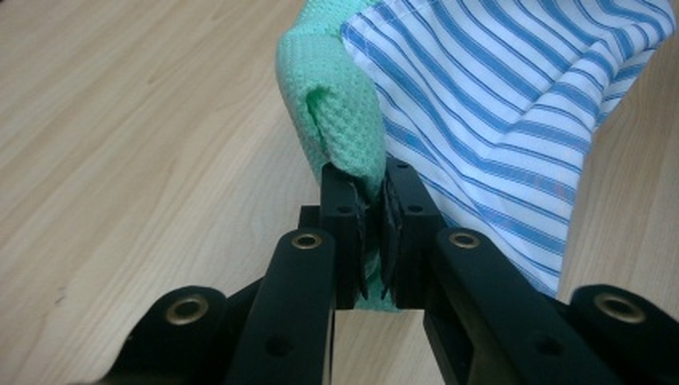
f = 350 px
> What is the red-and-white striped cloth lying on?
The striped cloth is actually blue and white, and it is on a light wood-grain surface.
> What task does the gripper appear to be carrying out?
It appears to be gripping and handling cloth on a wooden surface.
> nearer the camera? the surface at (135, 251) or the surface at (337, 68)
The surface at (337, 68) is closest.
> I need to know: is the green weave at (341, 121) over 6 cm from the camera? (yes/no)
Yes
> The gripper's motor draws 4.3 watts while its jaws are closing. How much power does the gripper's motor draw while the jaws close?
It draws 4.3 watts.
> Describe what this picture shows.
A black gripper pinches a textured green cloth beside a blue-and-white striped cloth, above a light wood-grain surface.
> How far does the camera sit from the surface at (490, 121)?
I'd estimate 11.7 cm.
> Identify whichever of the surface at (252, 92) and the surface at (80, 323) lies farther from the camera.
My answer is the surface at (252, 92).
